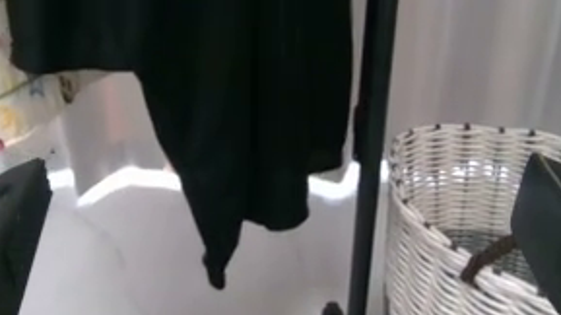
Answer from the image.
Need depth of point 313,306 from the camera. Round it. Don't use digits.
One hundred fourteen centimetres
Which is farther away in this picture, point 150,69 or point 402,162?
Point 402,162
So how far away from us is point 189,26 in this picture? Round it. Don't use digits.
Fifty-five centimetres
distance from camera to point 113,105? Round it. Don't use digits.
One hundred thirty-nine centimetres
Under 100 centimetres from the camera, point 371,94? Yes or no?
Yes
